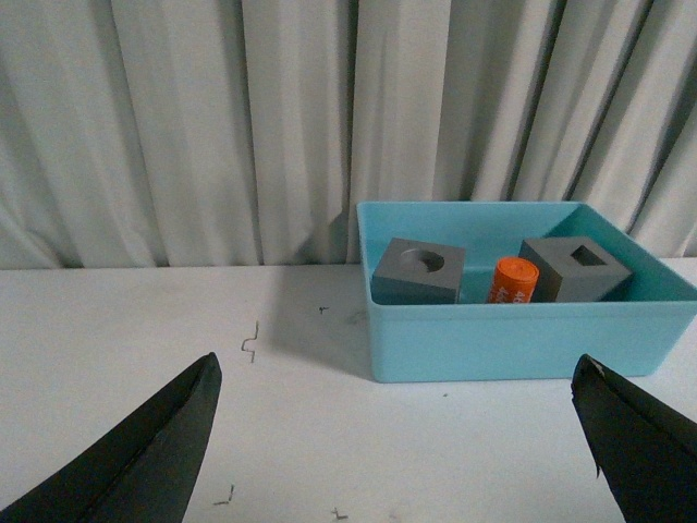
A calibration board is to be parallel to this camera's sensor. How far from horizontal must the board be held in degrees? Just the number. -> 59
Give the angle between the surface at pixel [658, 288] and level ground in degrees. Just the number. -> 75
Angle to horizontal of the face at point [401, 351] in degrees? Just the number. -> 85
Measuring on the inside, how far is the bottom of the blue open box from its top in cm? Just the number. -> 9.8
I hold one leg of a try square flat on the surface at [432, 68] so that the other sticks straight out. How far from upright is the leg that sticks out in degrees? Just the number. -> 89
